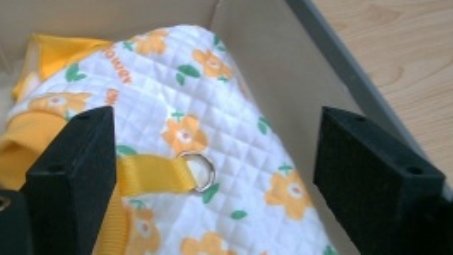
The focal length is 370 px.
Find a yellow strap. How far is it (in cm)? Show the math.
Location: (152, 173)
Edge pixels: (154, 156), (157, 192)
Size in pixels = √((157 − 154)² + (192 − 156)²) = 36 px
Physical size ≈ 1.8 cm
Depth = focal length × physical size ÷ size in pixels = 370 × 1.8 ÷ 36 = 18.5 cm
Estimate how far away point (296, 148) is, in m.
0.24
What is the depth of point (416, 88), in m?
0.31
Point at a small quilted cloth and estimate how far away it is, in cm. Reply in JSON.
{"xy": [228, 254], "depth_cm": 18.7}
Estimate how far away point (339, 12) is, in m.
0.35
